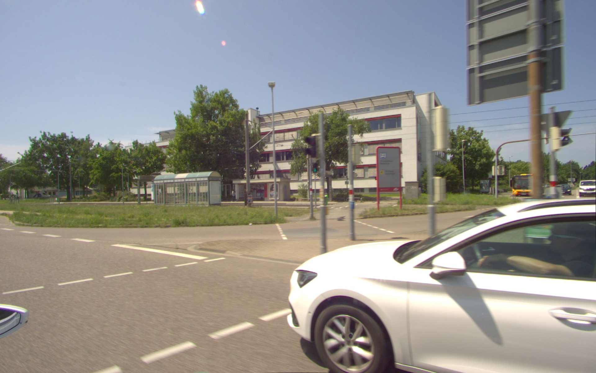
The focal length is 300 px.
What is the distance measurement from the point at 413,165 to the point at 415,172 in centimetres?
96

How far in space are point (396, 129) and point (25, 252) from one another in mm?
40873

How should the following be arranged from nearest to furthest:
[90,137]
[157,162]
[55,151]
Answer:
[157,162] → [55,151] → [90,137]

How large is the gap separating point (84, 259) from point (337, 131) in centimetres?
2842

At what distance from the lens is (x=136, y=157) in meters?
50.0

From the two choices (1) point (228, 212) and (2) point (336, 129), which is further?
(2) point (336, 129)

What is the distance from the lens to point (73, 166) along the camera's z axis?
5692 centimetres

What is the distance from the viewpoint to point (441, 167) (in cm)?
3947

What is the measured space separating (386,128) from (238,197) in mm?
22397

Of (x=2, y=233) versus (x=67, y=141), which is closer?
(x=2, y=233)

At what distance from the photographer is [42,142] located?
58.1m

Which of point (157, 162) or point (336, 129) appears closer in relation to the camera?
point (336, 129)

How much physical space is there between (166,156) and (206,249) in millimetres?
47982

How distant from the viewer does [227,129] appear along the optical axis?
40.3m

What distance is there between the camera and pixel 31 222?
18145 millimetres

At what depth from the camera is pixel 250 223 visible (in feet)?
51.1

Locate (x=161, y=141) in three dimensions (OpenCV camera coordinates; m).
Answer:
(-28.72, -10.16, 64.10)

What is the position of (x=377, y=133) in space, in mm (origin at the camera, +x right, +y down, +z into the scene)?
(11255, -7988, 43126)

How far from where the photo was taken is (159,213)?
21041 millimetres

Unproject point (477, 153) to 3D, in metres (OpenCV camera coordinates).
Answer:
(24.55, -5.12, 41.78)

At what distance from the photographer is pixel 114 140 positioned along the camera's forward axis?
54511 millimetres

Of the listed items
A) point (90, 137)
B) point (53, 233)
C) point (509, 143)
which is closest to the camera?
point (53, 233)

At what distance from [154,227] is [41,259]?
303 inches
